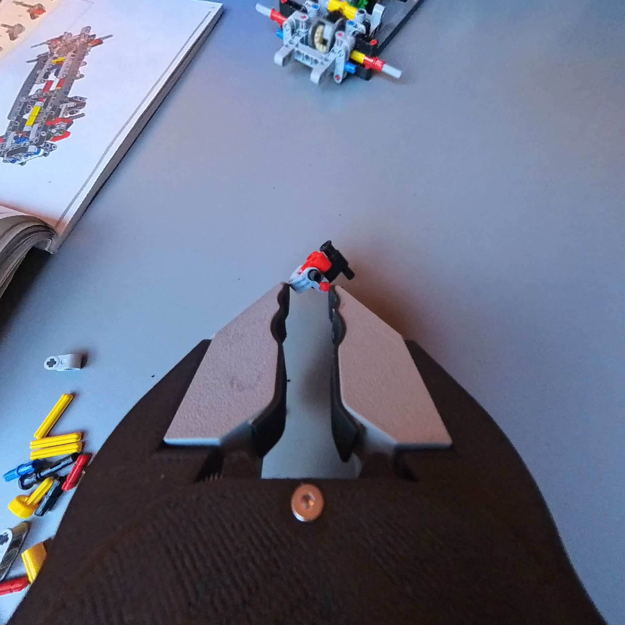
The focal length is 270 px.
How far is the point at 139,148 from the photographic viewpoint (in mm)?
204

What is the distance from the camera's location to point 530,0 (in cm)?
25.7

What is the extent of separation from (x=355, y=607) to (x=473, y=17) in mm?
402

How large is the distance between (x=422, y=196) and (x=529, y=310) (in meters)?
0.099

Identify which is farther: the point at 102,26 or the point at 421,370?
the point at 102,26

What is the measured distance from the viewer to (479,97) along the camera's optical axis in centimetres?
21.9

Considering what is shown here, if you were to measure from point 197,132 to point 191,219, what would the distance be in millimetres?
79

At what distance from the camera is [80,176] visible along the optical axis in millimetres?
191

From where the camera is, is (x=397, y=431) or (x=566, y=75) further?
(x=566, y=75)

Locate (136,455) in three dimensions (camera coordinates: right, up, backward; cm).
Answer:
(-3.9, -3.2, -6.0)

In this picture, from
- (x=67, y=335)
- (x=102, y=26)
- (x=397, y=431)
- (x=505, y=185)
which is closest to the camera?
(x=397, y=431)

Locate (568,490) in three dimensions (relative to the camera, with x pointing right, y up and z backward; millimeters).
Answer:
(125, -87, -135)

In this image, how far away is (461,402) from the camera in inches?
2.89

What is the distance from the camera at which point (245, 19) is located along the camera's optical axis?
0.823ft

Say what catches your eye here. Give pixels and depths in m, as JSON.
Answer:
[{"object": "partly built lego chassis", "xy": [337, 37], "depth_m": 0.202}, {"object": "grey connector", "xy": [66, 360], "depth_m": 0.148}, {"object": "open instruction book", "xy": [91, 93], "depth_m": 0.216}, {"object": "small lego sub-assembly", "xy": [319, 269], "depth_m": 0.137}, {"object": "grey table", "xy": [442, 198], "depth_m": 0.189}]

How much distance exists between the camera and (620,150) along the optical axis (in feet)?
0.658

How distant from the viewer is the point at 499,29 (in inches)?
9.60

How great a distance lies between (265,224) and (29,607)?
0.177 m
